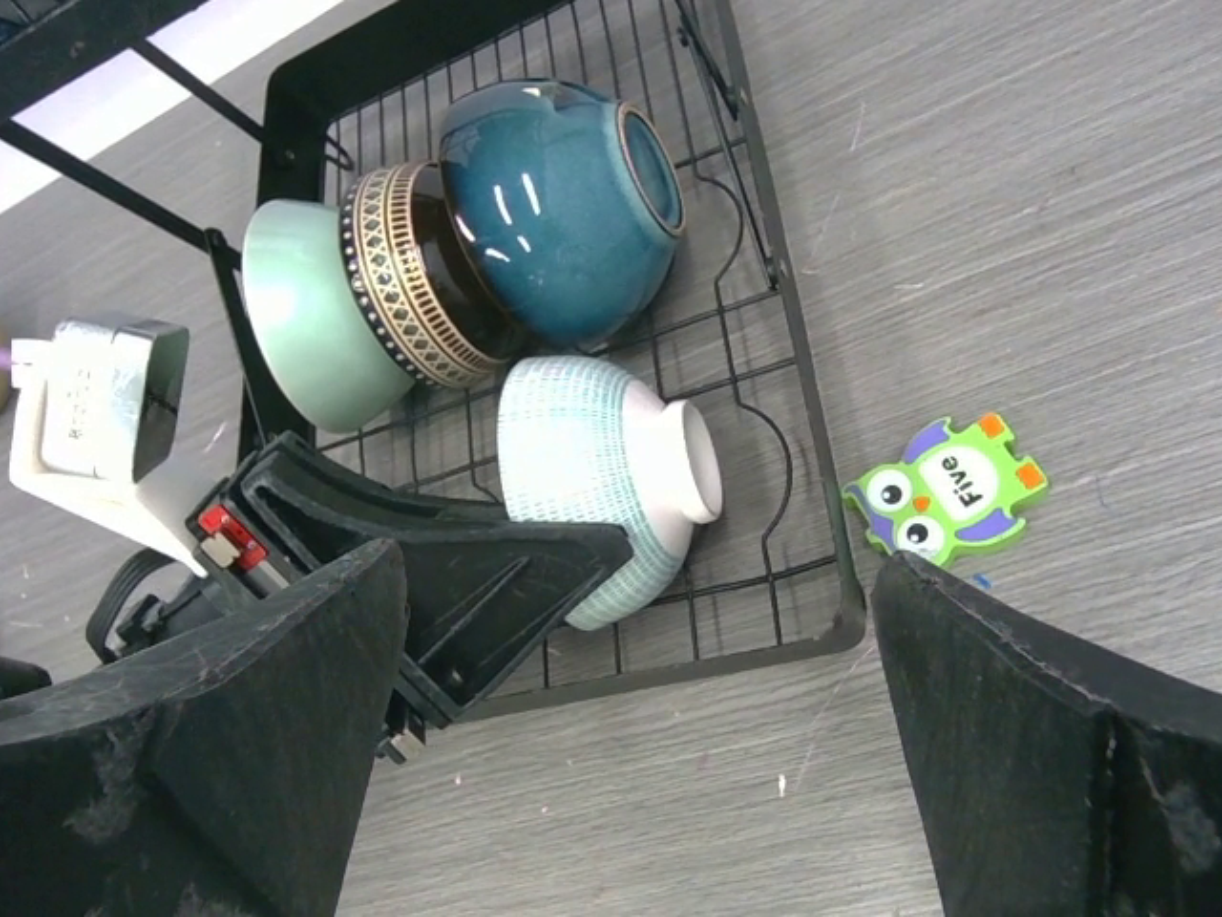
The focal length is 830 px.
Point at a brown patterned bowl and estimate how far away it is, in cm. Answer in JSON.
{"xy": [447, 333], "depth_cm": 36.6}
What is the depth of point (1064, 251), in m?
0.35
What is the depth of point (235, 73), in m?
0.65
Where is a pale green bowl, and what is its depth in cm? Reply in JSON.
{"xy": [340, 381], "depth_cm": 38.6}
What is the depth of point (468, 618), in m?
0.26
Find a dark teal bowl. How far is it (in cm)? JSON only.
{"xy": [554, 161], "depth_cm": 32.1}
